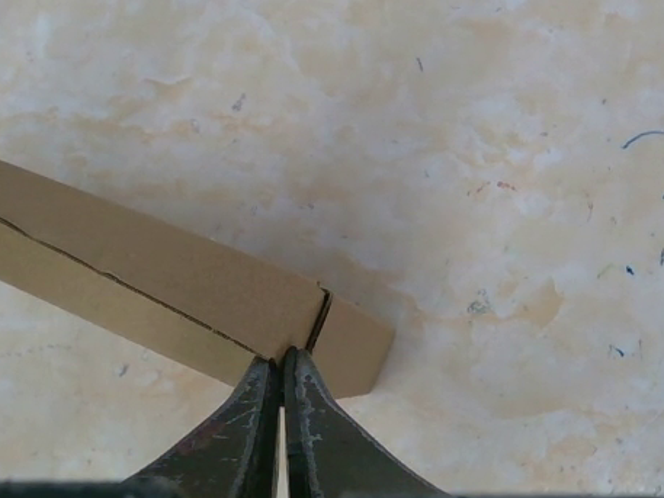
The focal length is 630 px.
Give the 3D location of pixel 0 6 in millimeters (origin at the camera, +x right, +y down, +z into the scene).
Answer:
(-196, -144, 367)

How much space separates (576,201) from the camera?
0.28m

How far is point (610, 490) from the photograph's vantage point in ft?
0.81

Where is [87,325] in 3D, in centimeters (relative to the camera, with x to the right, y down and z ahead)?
(-12.3, 3.9, 30.9)

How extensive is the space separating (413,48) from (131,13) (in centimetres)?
15.8

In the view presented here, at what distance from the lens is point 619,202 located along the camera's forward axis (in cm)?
27.3

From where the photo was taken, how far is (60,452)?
0.30 meters

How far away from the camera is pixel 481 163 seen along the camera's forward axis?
0.29 meters

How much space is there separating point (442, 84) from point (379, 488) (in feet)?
0.83

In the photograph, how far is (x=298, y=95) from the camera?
0.31m

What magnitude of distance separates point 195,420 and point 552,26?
0.805 feet

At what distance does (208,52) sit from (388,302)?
0.16 m

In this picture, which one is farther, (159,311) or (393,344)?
(393,344)

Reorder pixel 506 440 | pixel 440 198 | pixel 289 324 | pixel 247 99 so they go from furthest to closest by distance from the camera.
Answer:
pixel 247 99
pixel 440 198
pixel 506 440
pixel 289 324

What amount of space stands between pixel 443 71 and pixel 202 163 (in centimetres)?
12.5

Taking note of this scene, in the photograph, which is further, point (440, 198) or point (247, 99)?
point (247, 99)

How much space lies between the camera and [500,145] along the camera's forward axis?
0.947ft

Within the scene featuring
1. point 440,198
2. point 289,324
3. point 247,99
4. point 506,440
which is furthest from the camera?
point 247,99

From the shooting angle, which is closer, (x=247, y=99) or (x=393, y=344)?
(x=393, y=344)

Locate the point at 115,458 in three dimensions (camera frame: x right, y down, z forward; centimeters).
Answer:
(-10.4, 10.0, 29.1)

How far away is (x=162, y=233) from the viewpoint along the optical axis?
17.0cm

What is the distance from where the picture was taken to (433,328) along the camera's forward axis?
0.28 m

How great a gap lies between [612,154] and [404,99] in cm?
9.5
